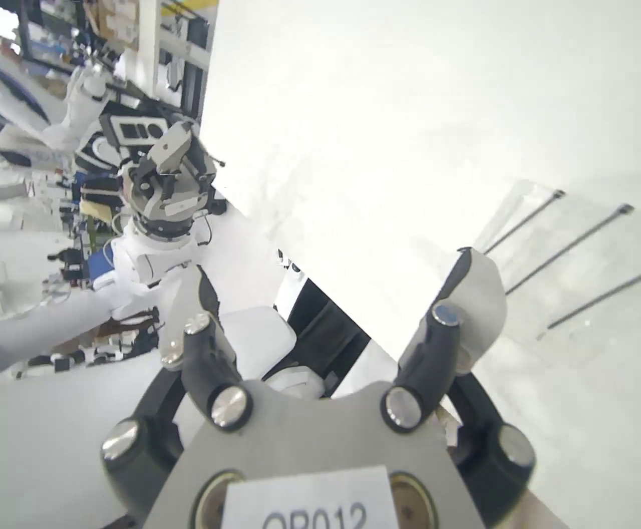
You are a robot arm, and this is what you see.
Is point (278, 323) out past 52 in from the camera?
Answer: No
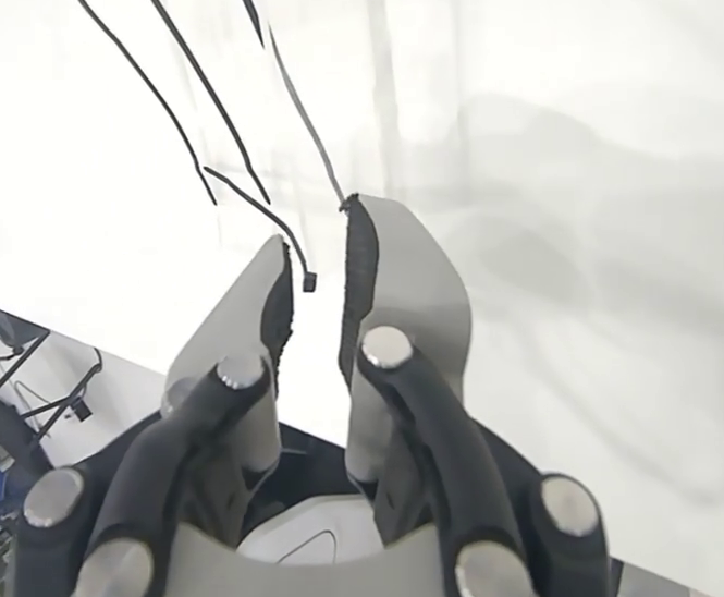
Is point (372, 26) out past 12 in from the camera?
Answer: No
